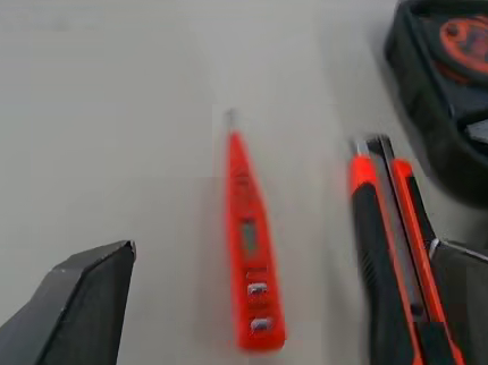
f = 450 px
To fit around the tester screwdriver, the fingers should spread 1.5 cm.
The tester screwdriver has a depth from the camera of 16.2 cm.
